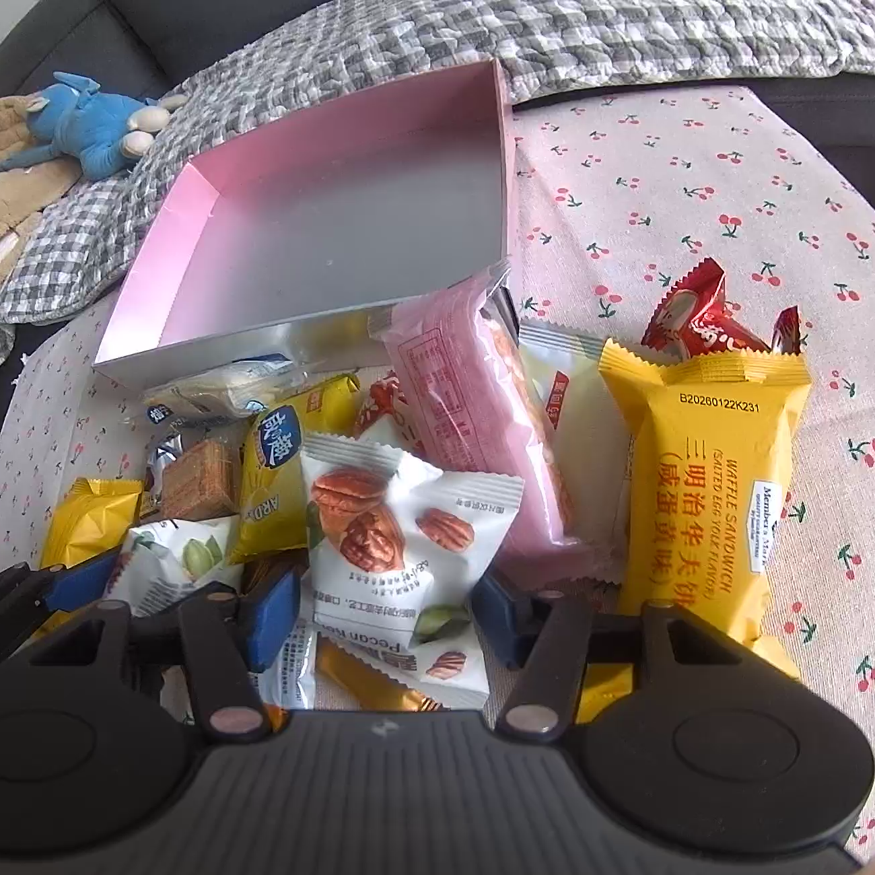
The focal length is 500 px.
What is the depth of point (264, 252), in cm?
31.0
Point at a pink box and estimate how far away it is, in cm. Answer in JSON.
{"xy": [370, 198], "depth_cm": 28.6}
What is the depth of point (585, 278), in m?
0.209
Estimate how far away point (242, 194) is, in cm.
35.3
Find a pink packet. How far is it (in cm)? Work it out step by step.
Position in the image: (467, 387)
Edges: (427, 451), (546, 417)
Span in pixels = sqrt((546 - 427)**2 + (451 - 417)**2) = 124 px
Physical span ~ 4.0 cm
Depth = focal length * physical span / span in pixels = 500 * 4.0 / 124 = 16.1 cm
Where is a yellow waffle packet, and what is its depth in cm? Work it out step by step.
Position in the image: (272, 487)
Edges: (249, 559), (318, 384)
Span in pixels = sqrt((318 - 249)**2 + (559 - 384)**2) = 188 px
Physical span ~ 8.2 cm
Depth = focal length * physical span / span in pixels = 500 * 8.2 / 188 = 21.8 cm
